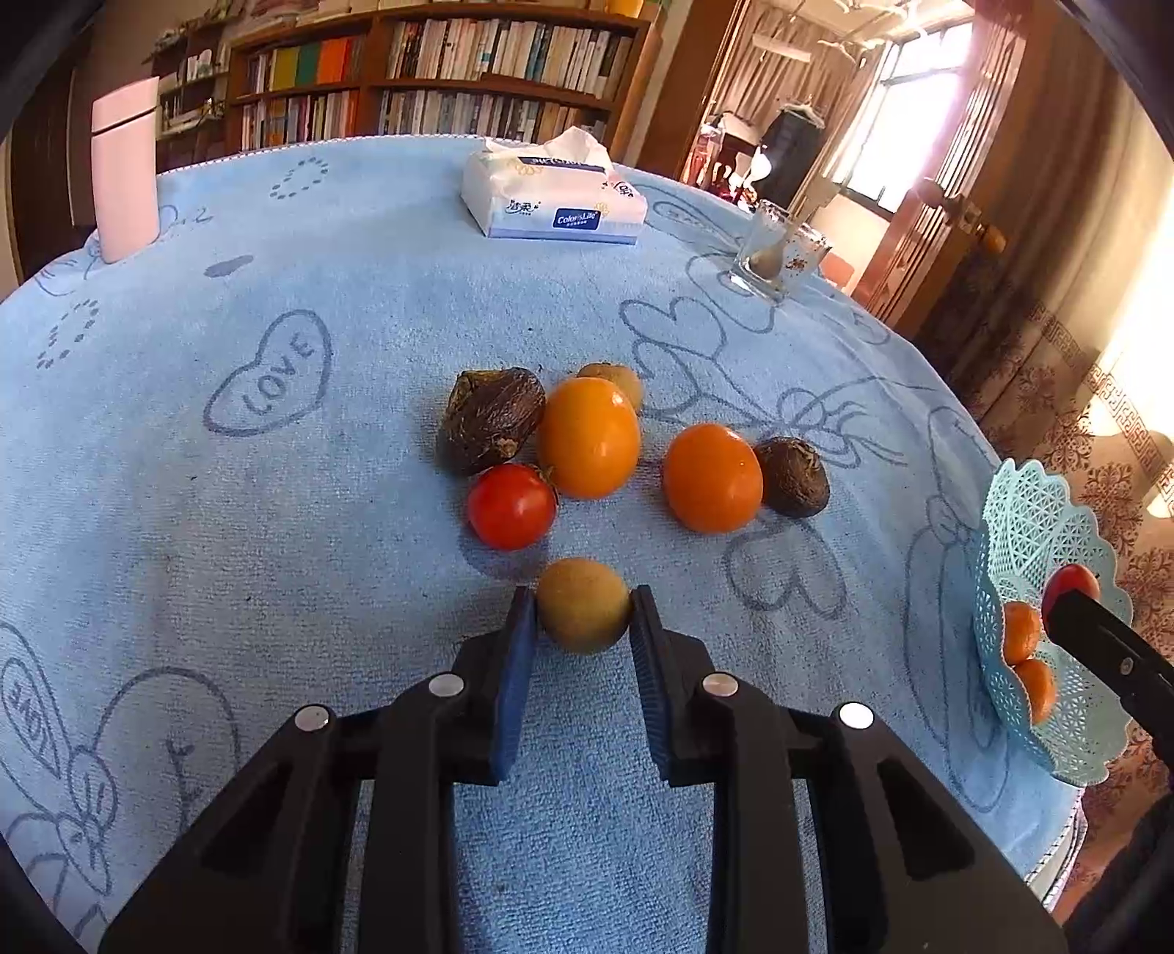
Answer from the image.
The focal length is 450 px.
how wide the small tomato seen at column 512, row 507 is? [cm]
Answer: ~3 centimeters.
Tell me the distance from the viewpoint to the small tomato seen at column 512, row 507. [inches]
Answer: ~5 inches.
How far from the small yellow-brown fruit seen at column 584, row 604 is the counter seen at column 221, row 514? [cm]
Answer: ~12 centimeters.
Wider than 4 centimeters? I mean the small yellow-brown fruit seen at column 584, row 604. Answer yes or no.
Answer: No.
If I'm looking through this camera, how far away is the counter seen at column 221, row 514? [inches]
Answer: ~5 inches.
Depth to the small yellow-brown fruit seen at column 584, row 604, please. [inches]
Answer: ~4 inches.
